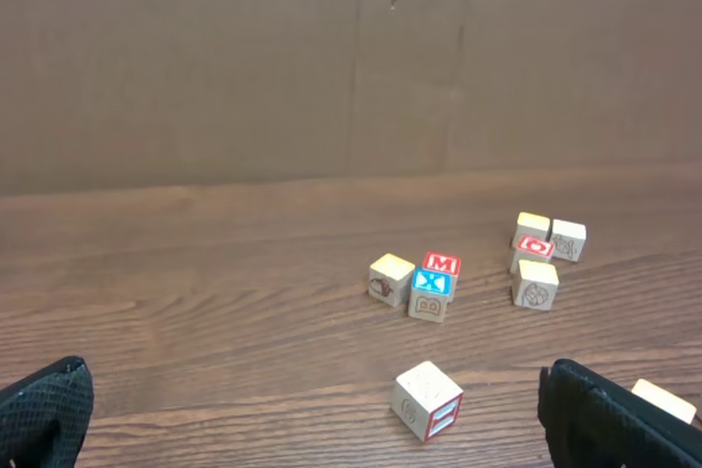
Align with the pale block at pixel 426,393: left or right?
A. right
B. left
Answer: A
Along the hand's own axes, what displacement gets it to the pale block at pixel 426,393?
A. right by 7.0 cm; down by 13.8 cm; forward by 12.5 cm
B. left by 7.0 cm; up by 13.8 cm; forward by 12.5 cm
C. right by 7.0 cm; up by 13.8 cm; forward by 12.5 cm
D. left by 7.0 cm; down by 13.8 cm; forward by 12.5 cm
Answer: A
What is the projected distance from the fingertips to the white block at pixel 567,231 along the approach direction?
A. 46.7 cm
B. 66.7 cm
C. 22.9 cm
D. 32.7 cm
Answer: D
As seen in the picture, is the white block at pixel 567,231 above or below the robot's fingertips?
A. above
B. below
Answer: A
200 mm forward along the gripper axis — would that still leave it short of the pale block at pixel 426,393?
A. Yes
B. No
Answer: B
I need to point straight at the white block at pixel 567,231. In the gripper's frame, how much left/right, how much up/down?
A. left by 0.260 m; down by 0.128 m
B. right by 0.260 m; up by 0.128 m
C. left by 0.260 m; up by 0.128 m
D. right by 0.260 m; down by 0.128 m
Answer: D
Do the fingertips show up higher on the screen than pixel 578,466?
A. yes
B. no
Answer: A
